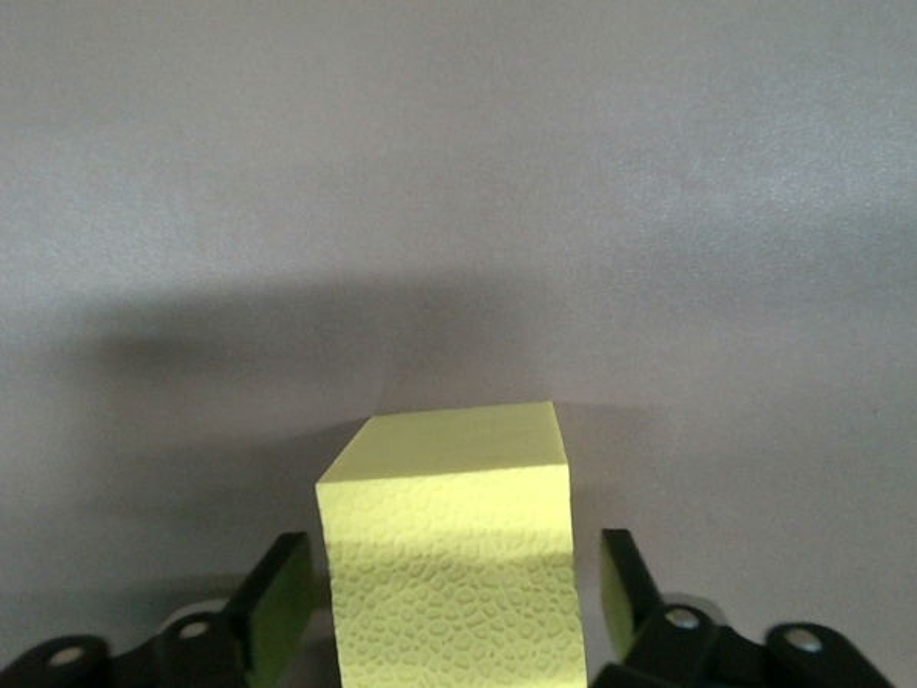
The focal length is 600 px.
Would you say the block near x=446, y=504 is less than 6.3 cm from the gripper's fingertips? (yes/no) yes
